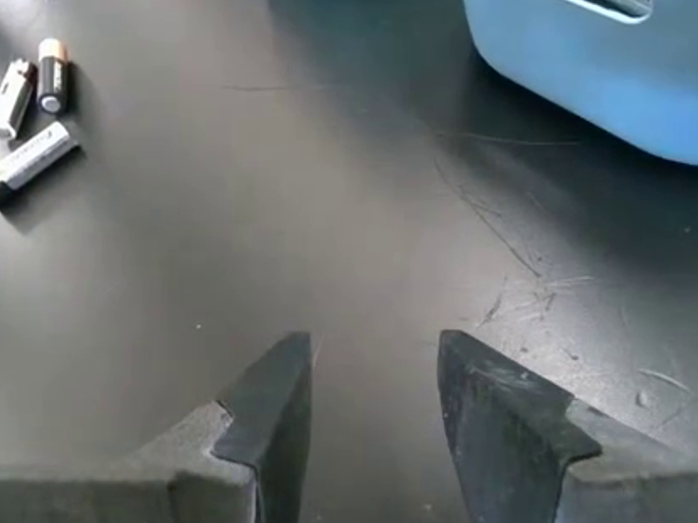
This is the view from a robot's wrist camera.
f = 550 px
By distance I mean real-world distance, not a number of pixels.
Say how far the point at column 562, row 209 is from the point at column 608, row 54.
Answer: 49 millimetres
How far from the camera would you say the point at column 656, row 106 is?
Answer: It's 164 millimetres away.
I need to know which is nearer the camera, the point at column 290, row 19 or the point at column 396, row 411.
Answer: The point at column 396, row 411 is the nearer one.
